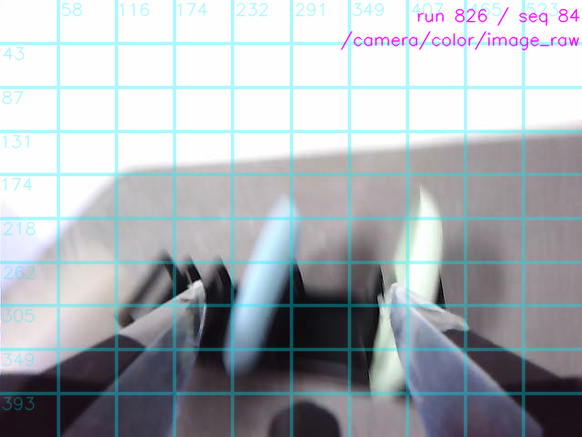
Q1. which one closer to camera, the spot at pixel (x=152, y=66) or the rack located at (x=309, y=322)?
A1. That's the rack located at (x=309, y=322).

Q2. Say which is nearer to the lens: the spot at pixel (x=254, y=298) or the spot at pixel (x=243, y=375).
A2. The spot at pixel (x=254, y=298) is nearer.

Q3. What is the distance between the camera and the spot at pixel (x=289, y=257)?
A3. The depth is 427 mm.

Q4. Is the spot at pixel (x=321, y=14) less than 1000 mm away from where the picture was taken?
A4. yes

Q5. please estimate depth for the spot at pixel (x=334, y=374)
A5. The depth is 462 mm.

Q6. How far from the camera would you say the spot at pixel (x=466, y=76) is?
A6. It's roughly 680 mm from the lens.

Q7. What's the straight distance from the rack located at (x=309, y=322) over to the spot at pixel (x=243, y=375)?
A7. About 105 mm.

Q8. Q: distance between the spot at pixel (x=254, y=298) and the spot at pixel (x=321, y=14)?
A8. They're about 516 mm apart.

